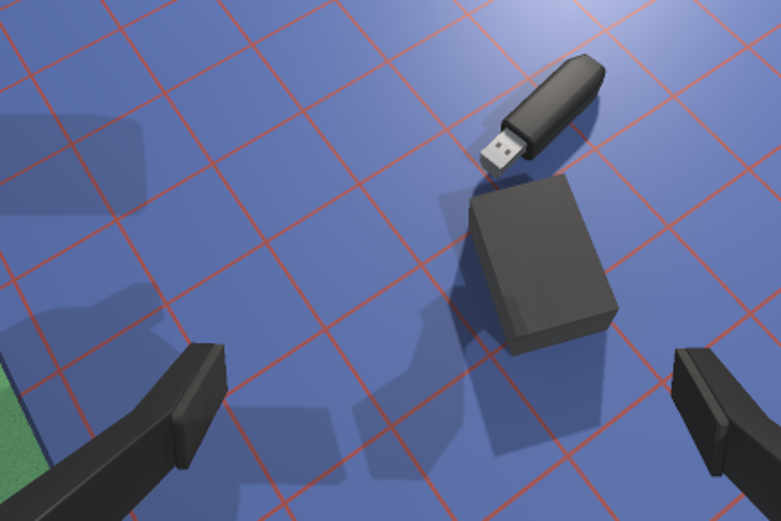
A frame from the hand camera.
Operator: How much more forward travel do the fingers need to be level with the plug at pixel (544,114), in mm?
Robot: 106 mm
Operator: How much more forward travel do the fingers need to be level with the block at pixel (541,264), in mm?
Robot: 68 mm
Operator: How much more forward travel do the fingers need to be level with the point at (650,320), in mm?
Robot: 74 mm
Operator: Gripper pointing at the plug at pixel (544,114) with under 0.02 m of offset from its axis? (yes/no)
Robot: no
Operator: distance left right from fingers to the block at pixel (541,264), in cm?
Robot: right: 2.4 cm
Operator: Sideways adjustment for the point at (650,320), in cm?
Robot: right: 5.6 cm
